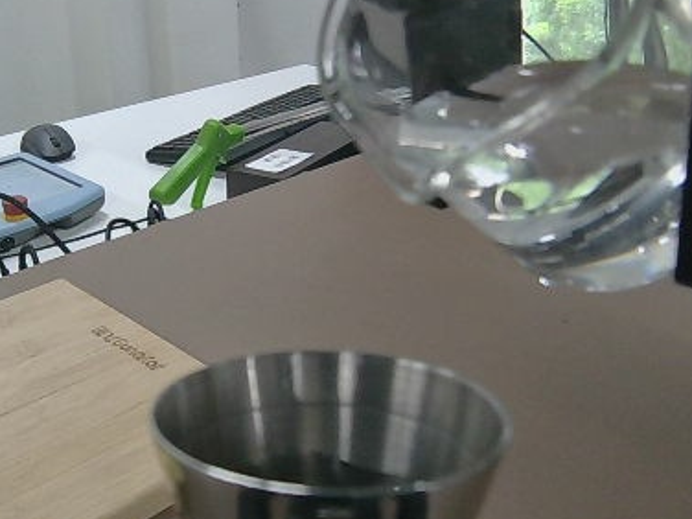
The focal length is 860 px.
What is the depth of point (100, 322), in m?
0.569
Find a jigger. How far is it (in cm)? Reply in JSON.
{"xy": [332, 472], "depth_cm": 13.2}
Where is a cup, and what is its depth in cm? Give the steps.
Pixel: (512, 41)
Edges: (324, 24), (690, 78)
Size in the image = sqrt((690 - 324)^2 + (78 - 24)^2) = 370 px
Physical size ≈ 6.5 cm
Distance from the camera = focal length * physical size / size in the image = 860 * 6.5 / 370 = 15.1 cm
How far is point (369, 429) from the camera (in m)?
0.131
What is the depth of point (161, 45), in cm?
266.9
